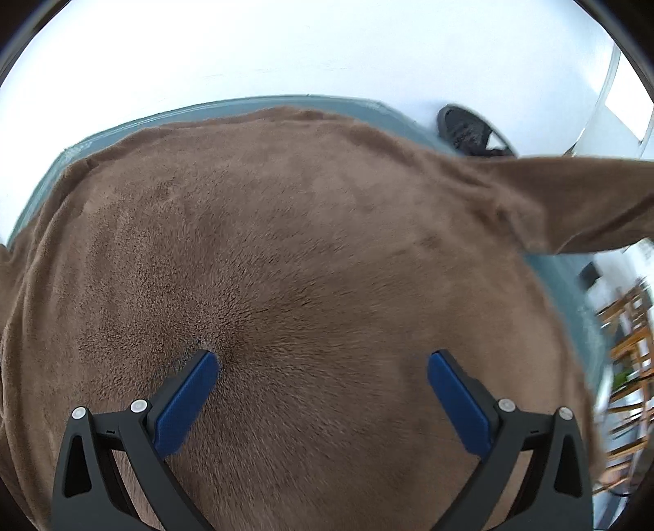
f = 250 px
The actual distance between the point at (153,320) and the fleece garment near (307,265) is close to 10.7 centimeters.
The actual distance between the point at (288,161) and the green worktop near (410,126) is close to 37.9 centimeters.
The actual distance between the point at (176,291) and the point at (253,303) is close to 5.2 centimeters.
